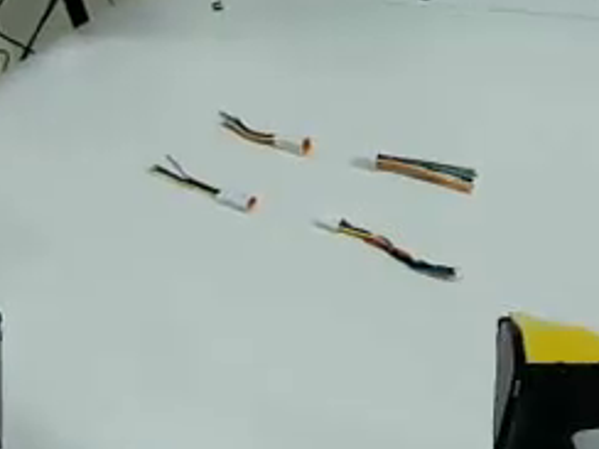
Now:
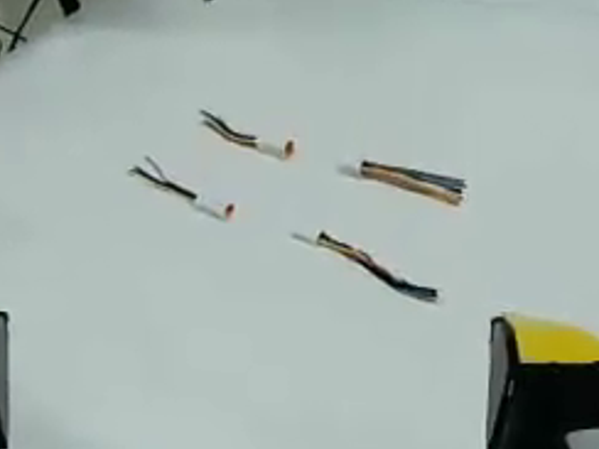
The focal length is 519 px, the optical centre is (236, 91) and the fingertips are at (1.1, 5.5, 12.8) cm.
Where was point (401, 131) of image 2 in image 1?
[412, 125]
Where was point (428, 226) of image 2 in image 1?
[443, 212]
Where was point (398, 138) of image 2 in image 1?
[410, 132]
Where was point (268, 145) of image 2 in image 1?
[286, 143]
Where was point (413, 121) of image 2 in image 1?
[423, 117]
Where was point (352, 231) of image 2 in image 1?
[370, 218]
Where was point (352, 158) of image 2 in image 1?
[367, 152]
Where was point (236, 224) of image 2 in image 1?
[258, 216]
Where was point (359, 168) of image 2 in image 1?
[374, 161]
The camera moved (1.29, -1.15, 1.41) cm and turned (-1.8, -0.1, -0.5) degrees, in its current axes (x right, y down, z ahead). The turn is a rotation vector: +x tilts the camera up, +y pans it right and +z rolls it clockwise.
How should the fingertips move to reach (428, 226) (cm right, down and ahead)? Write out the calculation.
Same point in image 1: (443, 212)
Lens distortion: noticeable, but triangulation still works here
Corrected for the turn = (443, 212) rotated by (1.8, 0.1, 0.5) degrees = (442, 197)
Disparity in y = 197 - 226 = -29 px
Pixels from centre = 197 - 91 = 106 px
Depth = (focal length * move down - pixels from centre * move ahead) / disparity = (519 * (-1.15) - 106 * 1.41) / (-29) = (-596.85 - 149.46) / (-29) = -746.31 / (-29) = 25.7 cm
Right of the camera ~ 10.3 cm
Down from the camera ~ 7.3 cm
From the fingertips = (right, down, depth) - fingertips = (10.3, 7.3, 25.7) - (1.1, 5.5, 12.8) = (9.2, 1.8, 12.9) cm
Would closing now pinch that exact spot? no
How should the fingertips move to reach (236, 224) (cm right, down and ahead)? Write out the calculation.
Same point in image 1: (258, 216)
Lens distortion: small
Corrected for the turn = (258, 216) rotated by (1.8, 0.1, 0.5) degrees = (258, 199)
Disparity in y = 199 - 224 = -25 px
Pixels from centre = 199 - 91 = 108 px
Depth = (focal length * move down - pixels from centre * move ahead) / disparity = (519 * (-1.15) - 108 * 1.41) / (-25) = (-596.85 - 152.28) / (-25) = -749.13 / (-25) = 30.0 cm
Right of the camera ~ 0.1 cm
Down from the camera ~ 7.9 cm
From the fingertips = (right, down, depth) - fingertips = (0.1, 7.9, 30.0) - (1.1, 5.5, 12.8) = (-1.0, 2.4, 17.2) cm
Would closing now pinch that exact spot? no
